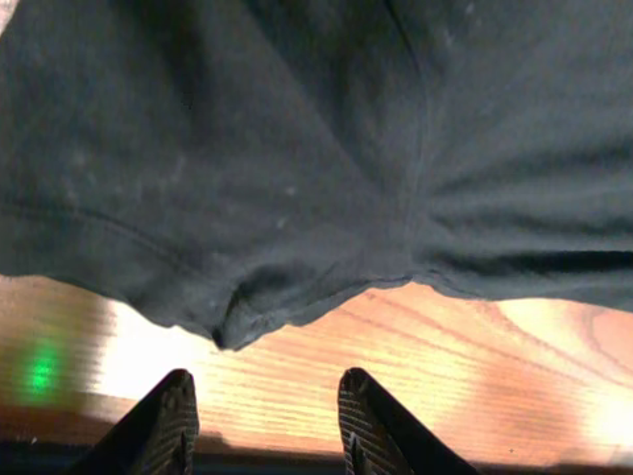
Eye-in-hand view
Depth to the black garment @ column 267, row 157, please. A rough figure will do. 5 inches.
